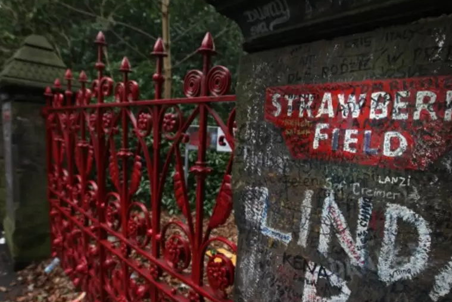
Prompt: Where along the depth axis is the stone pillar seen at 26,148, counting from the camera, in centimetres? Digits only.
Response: 402.4

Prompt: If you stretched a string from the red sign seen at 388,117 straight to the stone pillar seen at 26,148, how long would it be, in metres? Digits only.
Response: 3.765

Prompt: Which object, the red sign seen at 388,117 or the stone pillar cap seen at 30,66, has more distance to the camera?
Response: stone pillar cap

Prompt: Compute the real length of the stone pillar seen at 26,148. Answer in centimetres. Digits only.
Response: 214.1

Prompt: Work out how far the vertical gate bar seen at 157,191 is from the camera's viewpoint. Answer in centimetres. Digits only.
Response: 222.2

